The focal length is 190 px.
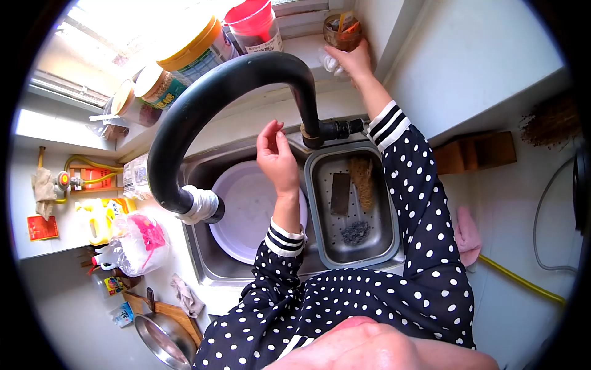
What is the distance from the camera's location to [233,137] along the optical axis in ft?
1.57

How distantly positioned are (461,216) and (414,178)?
32.4 cm

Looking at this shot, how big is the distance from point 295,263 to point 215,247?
378 mm

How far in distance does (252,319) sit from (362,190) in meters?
0.42

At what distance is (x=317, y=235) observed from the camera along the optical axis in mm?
474

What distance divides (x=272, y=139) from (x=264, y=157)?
0.04 meters

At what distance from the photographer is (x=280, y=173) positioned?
0.30 meters

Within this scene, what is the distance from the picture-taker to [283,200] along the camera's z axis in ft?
1.06

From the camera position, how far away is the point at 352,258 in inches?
21.08

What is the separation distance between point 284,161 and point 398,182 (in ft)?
0.59

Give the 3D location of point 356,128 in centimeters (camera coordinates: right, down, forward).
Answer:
(11.7, -12.3, 36.0)

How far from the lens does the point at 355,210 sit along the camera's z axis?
1.808 ft

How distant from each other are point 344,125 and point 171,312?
80.7 centimetres

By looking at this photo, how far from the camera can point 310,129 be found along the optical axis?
340 mm

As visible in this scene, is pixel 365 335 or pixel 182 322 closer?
pixel 365 335

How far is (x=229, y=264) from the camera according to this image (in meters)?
0.57

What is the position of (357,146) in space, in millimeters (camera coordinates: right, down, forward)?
(150, -111, 468)

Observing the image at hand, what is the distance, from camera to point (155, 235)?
16.18 inches

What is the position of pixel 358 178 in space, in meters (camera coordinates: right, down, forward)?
(0.164, -0.030, 0.512)
